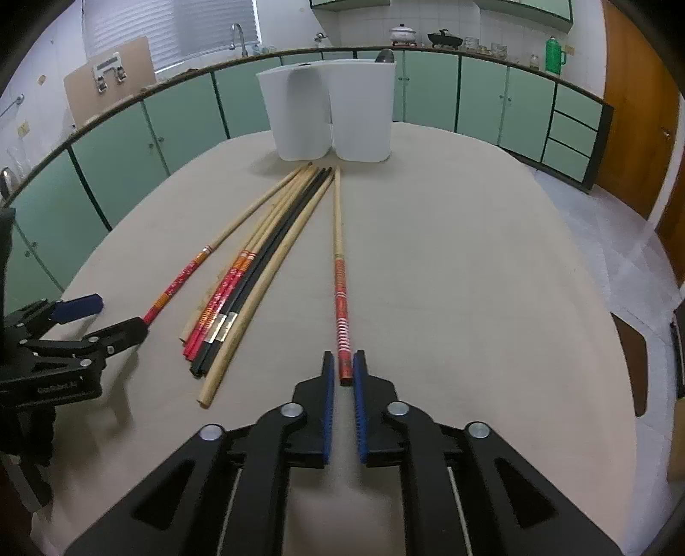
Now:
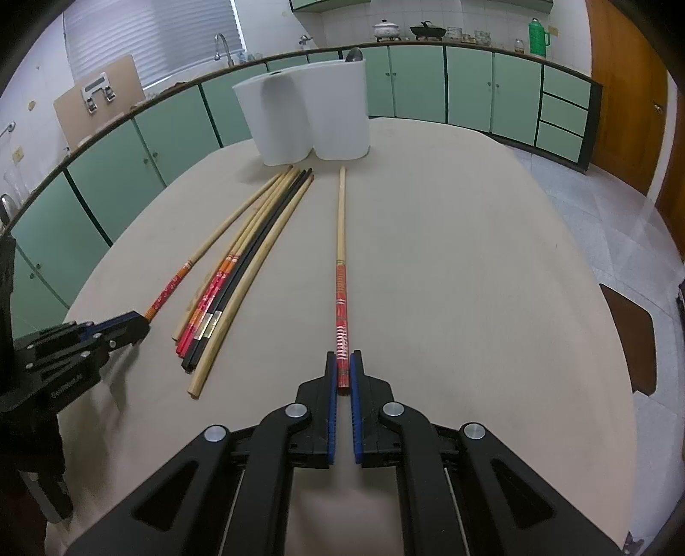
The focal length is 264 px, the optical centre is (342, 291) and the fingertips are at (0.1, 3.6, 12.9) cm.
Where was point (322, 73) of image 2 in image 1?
[351, 70]
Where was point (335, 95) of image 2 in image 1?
[363, 94]
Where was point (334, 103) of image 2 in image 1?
[360, 102]
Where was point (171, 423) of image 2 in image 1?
[174, 430]
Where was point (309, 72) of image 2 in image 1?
[338, 67]
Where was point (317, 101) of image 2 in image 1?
[343, 98]
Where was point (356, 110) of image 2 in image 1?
[382, 111]
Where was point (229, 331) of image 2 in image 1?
[244, 336]
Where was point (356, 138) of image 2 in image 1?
[378, 141]
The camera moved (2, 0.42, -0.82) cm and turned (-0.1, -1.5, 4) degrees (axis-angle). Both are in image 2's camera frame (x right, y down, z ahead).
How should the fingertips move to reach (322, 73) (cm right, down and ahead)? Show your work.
In image 1: (351, 70)
Lens distortion: too large to triangulate
Depth ≈ 19.6 cm
Right of the camera ≈ -2.0 cm
Down from the camera ≈ -21.9 cm
From the fingertips = (right, down, depth) - fingertips = (-2.0, -21.9, 19.6) - (0.1, 3.6, 12.9) = (-2.1, -25.5, 6.7) cm
Between the fingers? no
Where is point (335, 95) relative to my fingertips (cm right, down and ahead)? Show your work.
In image 1: (363, 94)
Lens distortion: too large to triangulate
Depth ≈ 21.8 cm
Right of the camera ≈ -0.7 cm
Down from the camera ≈ -20.5 cm
From the fingertips = (right, down, depth) - fingertips = (-0.7, -20.5, 21.8) - (0.1, 3.6, 12.9) = (-0.8, -24.1, 8.9) cm
Between the fingers? no
